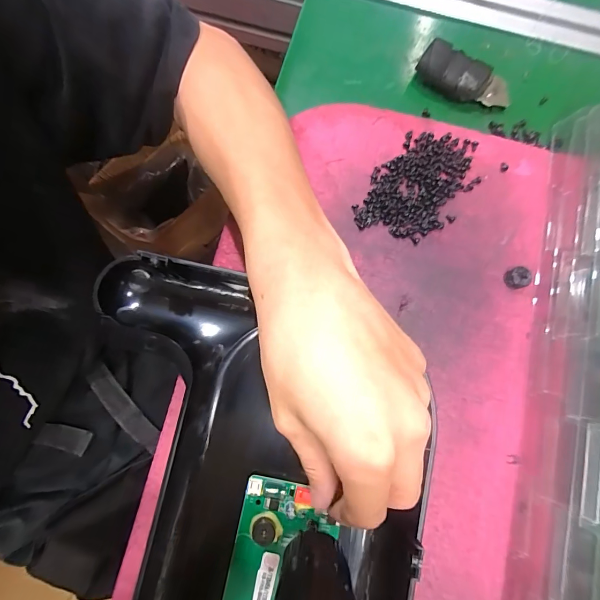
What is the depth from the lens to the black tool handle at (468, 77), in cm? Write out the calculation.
Edges: (421, 56), (508, 105)
Real size across the line of sight ≈ 7.5 cm
Apparent size = √((508 - 421)² + (105 - 56)²) = 100 px
Focal length ≈ 360 px
Depth = focal length · real size / apparent size = 360 · 7.5 / 100 = 27.0 cm
